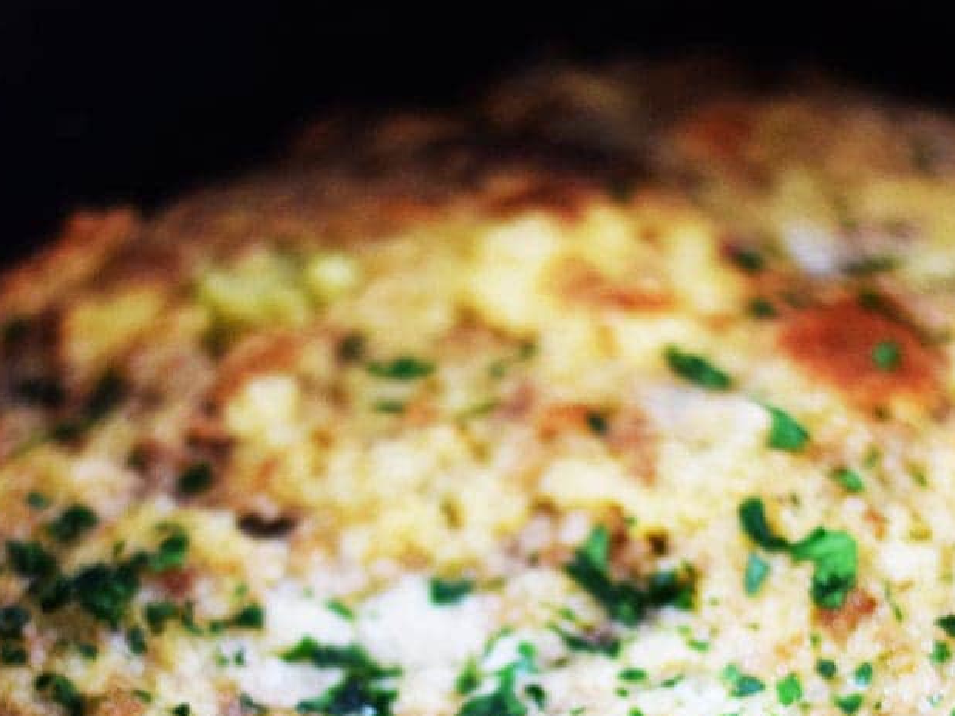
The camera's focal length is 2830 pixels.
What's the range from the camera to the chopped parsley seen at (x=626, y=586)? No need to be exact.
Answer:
36 centimeters
